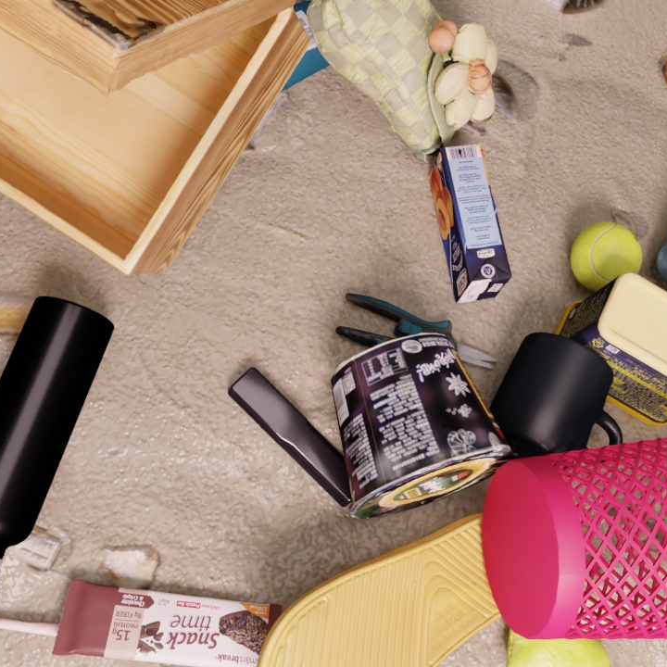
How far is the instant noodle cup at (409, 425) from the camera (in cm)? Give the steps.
Endpoints: (349, 511), (510, 448)
True span ≈ 13.7 cm
Span in pixels = sqrt((510 - 349)^2 + (511 - 448)^2) = 173 px
Focal length ≈ 850 px
Distance from the camera = focal length * true span / span in pixels = 850 * 13.7 / 173 = 67.3 cm
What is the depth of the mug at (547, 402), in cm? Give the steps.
Endpoints: (494, 420), (614, 420)
True span ≈ 10.3 cm
Span in pixels = 614 - 494 = 120 px
Distance from the camera = focal length * true span / span in pixels = 850 * 10.3 / 120 = 73.0 cm
